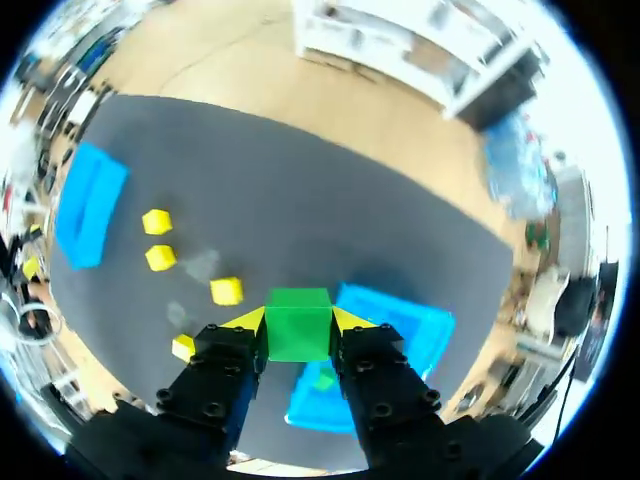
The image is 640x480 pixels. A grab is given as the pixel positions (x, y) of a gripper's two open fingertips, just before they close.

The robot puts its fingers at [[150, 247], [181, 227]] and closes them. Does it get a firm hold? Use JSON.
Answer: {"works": false, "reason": "slips"}

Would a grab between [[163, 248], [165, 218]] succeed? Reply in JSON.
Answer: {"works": false, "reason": "finger_hits_object"}

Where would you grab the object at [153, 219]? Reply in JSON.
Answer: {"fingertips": [[158, 237], [161, 207]]}

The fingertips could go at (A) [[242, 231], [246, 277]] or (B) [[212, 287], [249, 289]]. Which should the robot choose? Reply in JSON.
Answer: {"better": "B", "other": "misses"}

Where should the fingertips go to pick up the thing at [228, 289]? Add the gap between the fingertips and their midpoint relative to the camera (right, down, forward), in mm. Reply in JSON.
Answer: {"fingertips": [[228, 269], [232, 306]], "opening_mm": 54, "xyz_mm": [-110, 78, 279]}

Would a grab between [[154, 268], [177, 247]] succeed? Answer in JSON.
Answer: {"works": true}

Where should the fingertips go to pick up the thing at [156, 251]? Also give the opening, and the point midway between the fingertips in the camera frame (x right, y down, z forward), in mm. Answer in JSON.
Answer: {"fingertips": [[162, 238], [166, 275]], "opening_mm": 59, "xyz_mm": [-229, 38, 281]}

